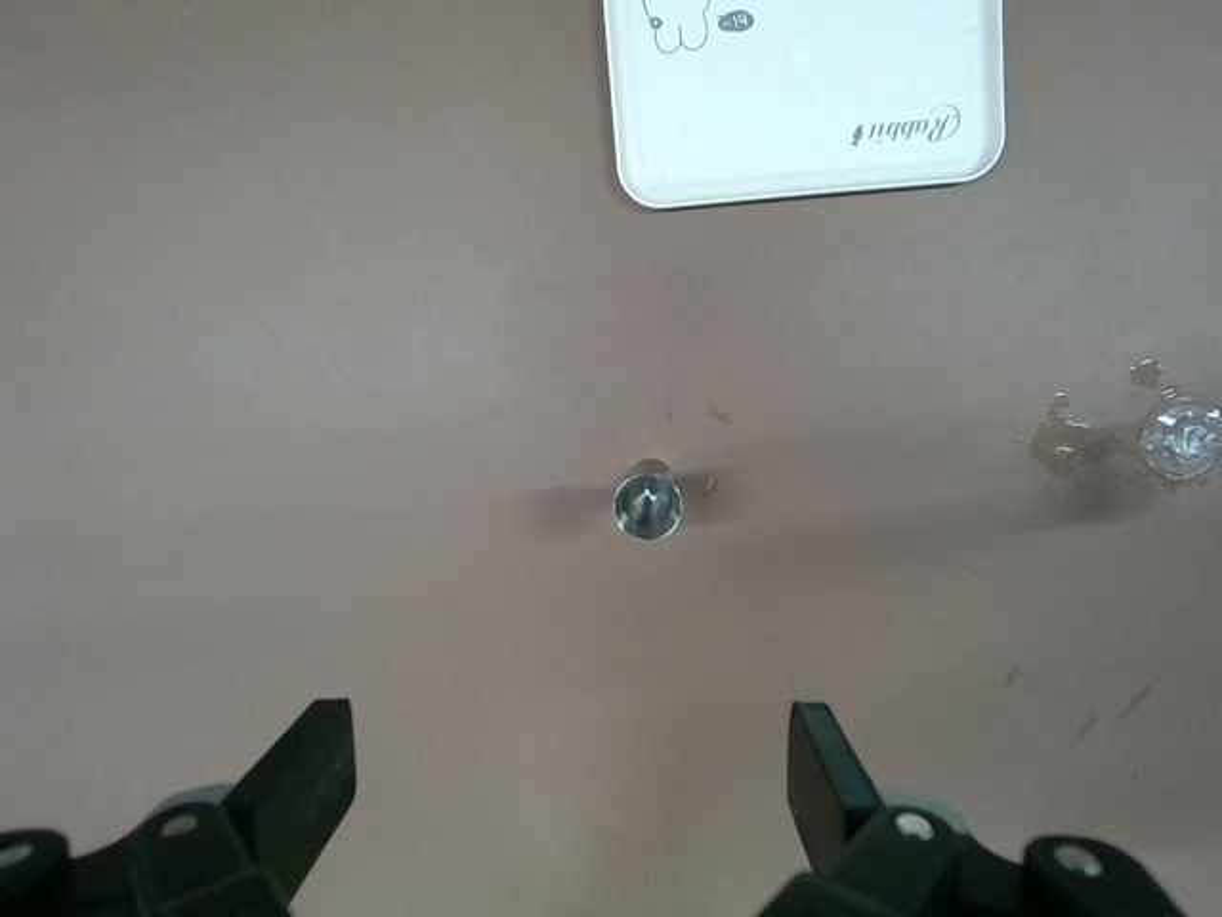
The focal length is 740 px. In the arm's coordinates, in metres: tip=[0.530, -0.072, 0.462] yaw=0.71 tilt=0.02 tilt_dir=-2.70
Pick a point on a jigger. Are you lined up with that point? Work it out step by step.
Jigger: pixel (646, 503)
Going straight down, the gripper lands at: (613, 511)
Error right in the picture ≈ 0.024 m
Error up in the picture ≈ 0.006 m
Picture right, in the arm's axes = (cos(yaw), sin(yaw)) = (cos(0.71), sin(0.71)) = (0.758, 0.652)
Picture up, in the arm's axes = (-sin(yaw), cos(yaw)) = (-0.652, 0.758)
Move = error right × picture right + error up × picture up = 0.024 × (0.758, 0.652) + 0.006 × (-0.652, 0.758) = (0.014, 0.020) m
Target = tip + move = (0.530, -0.072) + (0.014, 0.020) = (0.544, -0.052) m
Distance to move = √(0.014² + 0.020²) = 0.024 m
Lined up (within 0.02 m)? 0.024 ≥ 0.02, so no
